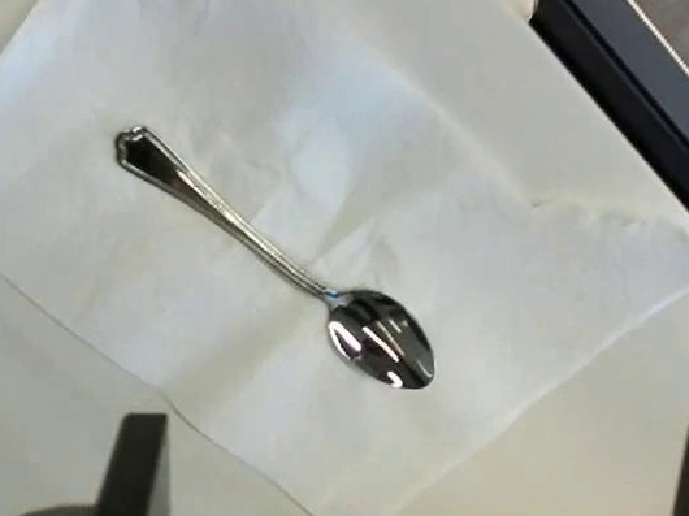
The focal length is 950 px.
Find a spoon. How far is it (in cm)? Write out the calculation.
Position in the image: (276, 258)
Edge pixels: (114, 154), (434, 375)
Span in pixels = sqrt((434 - 114)**2 + (375 - 154)**2) = 389 px
True span ~ 17.4 cm
Distance from the camera = focal length * true span / span in pixels = 950 * 17.4 / 389 = 42.5 cm
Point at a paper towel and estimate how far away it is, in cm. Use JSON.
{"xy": [183, 285], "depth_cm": 41.9}
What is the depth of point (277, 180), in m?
0.396
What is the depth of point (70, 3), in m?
0.363
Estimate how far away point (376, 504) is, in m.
0.473
